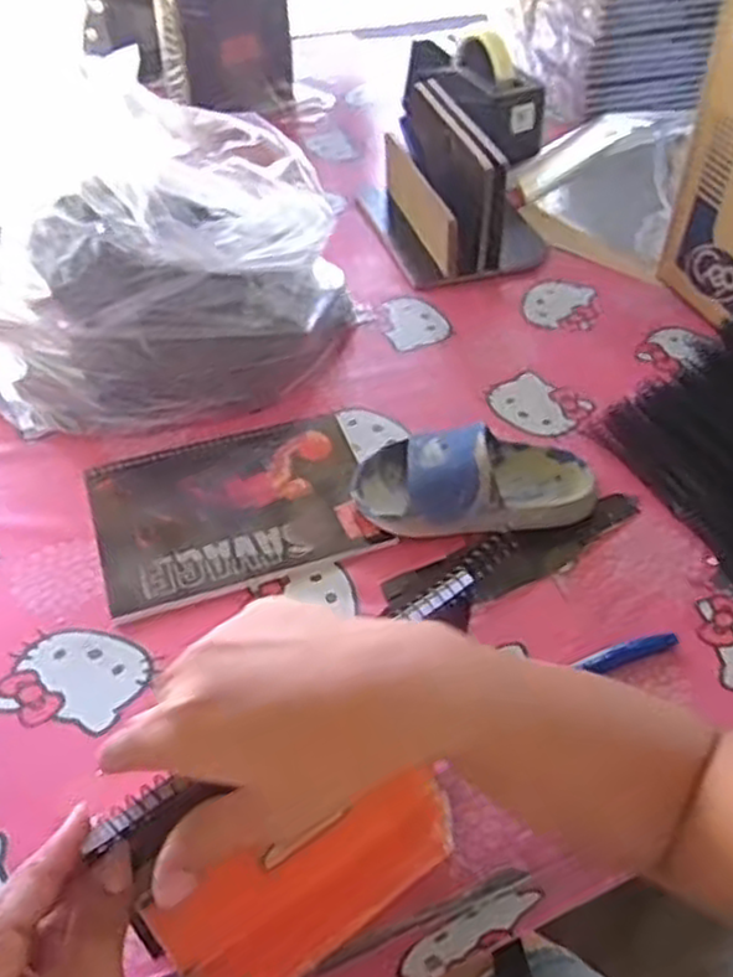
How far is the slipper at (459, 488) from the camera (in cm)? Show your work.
Opposite edges: (350, 489), (593, 472)
Real size parallel to the image plane ≈ 17.8 cm
Size in the image = sqrt((593 - 350)^2 + (489 - 472)^2) = 244 px
Focal length ≈ 880 px
Distance = focal length * real size / size in the image = 880 * 17.8 / 244 = 64.2 cm
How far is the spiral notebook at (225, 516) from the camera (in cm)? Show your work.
Opposite edges: (90, 510), (404, 436)
Real size parallel to the image plane ≈ 23.8 cm
Size in the image = sqrt((404 - 90)^2 + (510 - 436)^2) = 323 px
Distance = focal length * real size / size in the image = 880 * 23.8 / 323 = 64.8 cm
